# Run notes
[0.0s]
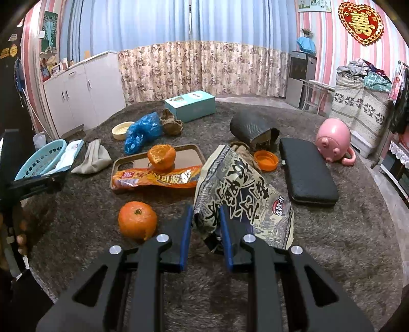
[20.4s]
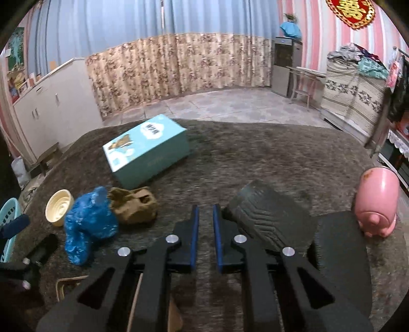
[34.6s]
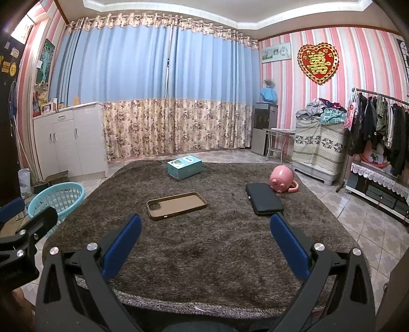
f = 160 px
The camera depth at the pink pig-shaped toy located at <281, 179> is 17.7 inches.
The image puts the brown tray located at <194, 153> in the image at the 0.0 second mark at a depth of 10.4 inches.
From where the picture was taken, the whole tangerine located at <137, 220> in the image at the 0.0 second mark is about 5.5 inches away.
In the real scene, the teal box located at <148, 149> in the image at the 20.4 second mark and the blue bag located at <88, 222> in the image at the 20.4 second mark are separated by 4.2 inches, point to point.
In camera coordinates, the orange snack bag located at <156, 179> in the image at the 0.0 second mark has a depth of 7.4 inches.
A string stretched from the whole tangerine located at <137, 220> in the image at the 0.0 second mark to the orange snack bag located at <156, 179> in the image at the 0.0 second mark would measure 2.5 inches.
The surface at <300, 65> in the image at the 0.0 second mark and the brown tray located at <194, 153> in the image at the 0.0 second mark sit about 110.0 inches from each other.
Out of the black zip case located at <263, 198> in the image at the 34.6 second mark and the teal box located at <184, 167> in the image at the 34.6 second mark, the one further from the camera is the teal box.
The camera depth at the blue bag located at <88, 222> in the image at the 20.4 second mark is 4.6 inches.
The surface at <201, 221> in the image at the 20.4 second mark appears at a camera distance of 6.3 inches.
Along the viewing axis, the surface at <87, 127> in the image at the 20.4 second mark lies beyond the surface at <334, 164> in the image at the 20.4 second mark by 42.8 inches.
